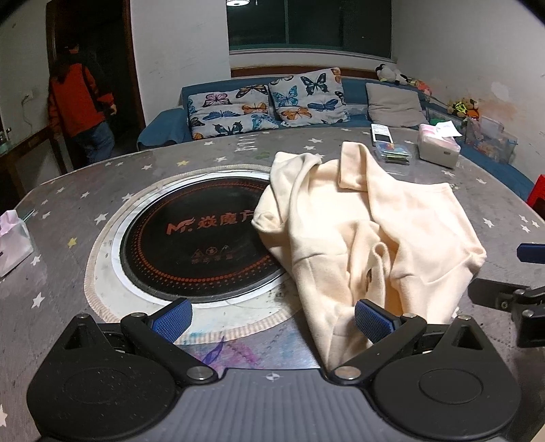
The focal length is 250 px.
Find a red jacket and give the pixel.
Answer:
(78, 102)

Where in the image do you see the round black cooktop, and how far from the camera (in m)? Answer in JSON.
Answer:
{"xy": [191, 245], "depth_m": 0.271}

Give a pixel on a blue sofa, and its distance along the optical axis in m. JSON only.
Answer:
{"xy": [164, 126], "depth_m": 1.259}

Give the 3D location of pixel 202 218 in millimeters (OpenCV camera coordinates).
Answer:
(-89, -26, 309)

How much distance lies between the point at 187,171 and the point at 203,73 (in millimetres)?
1826

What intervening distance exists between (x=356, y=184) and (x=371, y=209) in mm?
57

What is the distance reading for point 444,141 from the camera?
39.9 cm

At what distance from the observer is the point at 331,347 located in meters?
0.153

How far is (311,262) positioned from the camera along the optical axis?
7.36 inches

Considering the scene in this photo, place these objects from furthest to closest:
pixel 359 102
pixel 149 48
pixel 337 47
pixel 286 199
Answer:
pixel 337 47 > pixel 359 102 > pixel 149 48 > pixel 286 199

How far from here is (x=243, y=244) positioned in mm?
270

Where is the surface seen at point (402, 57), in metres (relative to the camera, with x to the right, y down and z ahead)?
(1.575, -2.235, 2.212)

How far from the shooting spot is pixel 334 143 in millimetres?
497

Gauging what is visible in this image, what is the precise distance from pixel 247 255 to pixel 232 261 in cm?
1.6

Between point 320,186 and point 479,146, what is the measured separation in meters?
2.036

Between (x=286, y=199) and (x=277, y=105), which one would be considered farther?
(x=277, y=105)

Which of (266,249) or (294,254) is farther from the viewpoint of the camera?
(266,249)

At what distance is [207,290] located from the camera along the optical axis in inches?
8.72

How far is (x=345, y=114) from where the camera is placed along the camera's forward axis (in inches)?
73.31

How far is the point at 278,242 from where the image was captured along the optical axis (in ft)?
0.811
